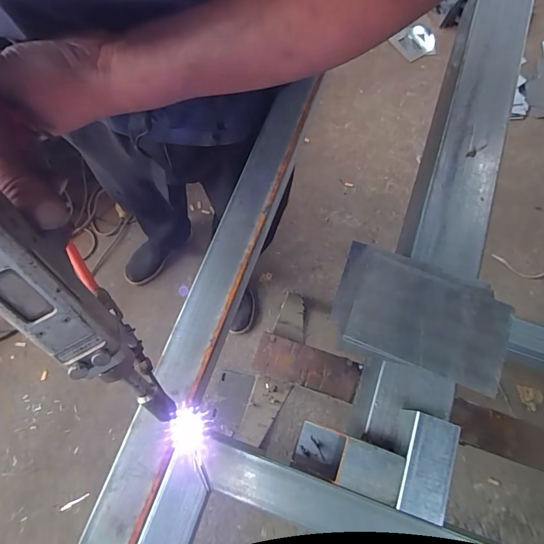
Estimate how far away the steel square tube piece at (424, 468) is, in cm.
33.5
